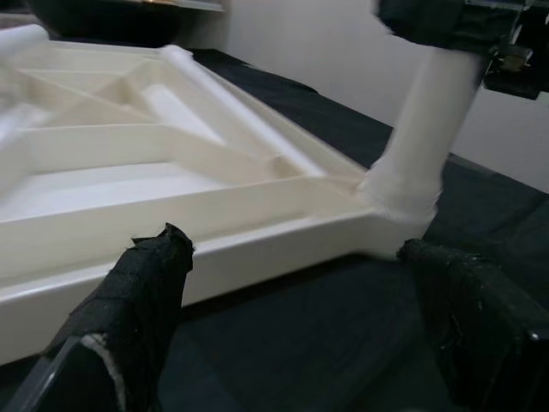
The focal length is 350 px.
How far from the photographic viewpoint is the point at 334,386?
0.583 ft

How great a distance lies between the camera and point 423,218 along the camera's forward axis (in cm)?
24.3

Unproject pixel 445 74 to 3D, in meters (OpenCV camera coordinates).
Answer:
(0.104, -0.083, 0.219)

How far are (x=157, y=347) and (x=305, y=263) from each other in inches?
6.65

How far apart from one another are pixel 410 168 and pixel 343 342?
0.14m

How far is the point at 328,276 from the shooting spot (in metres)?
0.25

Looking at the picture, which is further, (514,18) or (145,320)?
(514,18)

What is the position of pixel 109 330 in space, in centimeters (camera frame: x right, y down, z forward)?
(-2.8, 2.0, 5.8)

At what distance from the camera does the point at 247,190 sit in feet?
0.79

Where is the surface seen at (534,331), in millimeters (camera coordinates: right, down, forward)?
(44, 22, 61)

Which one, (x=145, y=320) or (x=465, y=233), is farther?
(x=465, y=233)

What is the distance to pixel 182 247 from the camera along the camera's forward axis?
10.0cm

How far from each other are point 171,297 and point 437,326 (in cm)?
6.6

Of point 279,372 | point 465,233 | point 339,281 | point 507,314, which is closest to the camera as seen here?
point 507,314

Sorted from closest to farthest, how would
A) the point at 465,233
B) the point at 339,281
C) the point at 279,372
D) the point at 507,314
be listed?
the point at 507,314, the point at 279,372, the point at 339,281, the point at 465,233

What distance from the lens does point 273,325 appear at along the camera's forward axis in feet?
0.67

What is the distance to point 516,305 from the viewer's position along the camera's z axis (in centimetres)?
6.6

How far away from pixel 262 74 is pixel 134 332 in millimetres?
790

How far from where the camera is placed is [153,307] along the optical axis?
0.246 feet

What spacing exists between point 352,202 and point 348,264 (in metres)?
0.05

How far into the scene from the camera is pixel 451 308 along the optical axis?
3.06 inches

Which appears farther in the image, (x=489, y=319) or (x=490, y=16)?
(x=490, y=16)

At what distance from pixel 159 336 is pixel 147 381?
1.0cm
